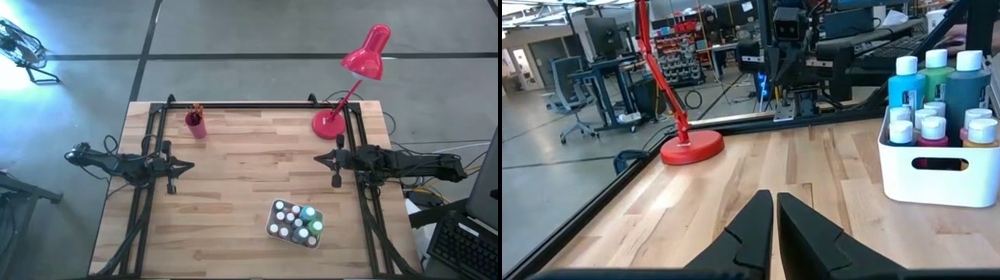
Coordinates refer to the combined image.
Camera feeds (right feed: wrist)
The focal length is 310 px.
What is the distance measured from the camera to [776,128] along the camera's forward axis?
60.0 centimetres

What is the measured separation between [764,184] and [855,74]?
1.372ft

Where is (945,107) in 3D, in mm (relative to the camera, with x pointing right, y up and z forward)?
(231, 38, 374)

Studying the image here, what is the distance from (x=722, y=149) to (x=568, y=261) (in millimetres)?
290

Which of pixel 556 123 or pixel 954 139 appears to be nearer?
pixel 954 139

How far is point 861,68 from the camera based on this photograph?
0.716 m

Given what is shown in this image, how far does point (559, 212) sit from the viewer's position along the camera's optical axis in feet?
6.933

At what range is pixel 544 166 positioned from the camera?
9.533 feet

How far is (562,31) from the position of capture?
4136mm

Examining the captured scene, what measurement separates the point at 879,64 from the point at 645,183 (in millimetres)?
557

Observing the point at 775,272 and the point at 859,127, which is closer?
the point at 775,272

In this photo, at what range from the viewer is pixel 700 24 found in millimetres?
3856

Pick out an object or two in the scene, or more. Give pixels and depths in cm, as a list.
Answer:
- white bin (942, 171): 33.2 cm

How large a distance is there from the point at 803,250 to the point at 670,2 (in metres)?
4.282

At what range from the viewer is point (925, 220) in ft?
1.021

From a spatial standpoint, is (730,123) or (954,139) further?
(730,123)

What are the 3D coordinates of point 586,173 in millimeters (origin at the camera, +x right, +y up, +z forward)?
(-1385, -280, 2582)

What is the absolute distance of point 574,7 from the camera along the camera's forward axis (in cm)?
387.7
